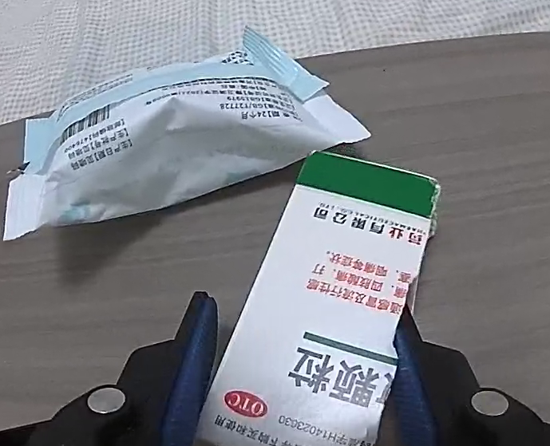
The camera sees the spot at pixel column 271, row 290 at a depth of one hundred fourteen millimetres.
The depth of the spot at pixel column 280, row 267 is one hundred sixteen millimetres.
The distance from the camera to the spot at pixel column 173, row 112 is one hundred thirty-six millimetres.
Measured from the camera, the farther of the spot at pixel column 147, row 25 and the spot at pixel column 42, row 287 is the spot at pixel column 147, row 25.
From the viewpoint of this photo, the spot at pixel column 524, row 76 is one hundred sixty-six millimetres away.
